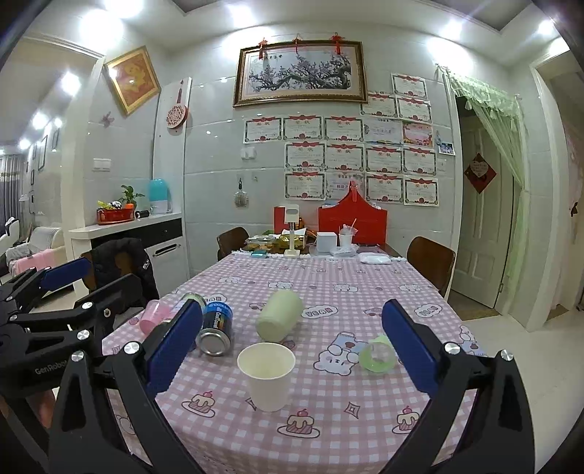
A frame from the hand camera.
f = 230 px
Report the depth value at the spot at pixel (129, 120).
Roughly 1.25 meters.

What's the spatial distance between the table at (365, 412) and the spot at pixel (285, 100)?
My estimate is 1.69 meters.

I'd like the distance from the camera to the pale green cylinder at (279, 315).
Looks like 0.41 meters.

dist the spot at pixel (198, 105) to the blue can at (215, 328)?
It's about 1.81 meters.

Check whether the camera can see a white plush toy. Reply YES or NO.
NO.

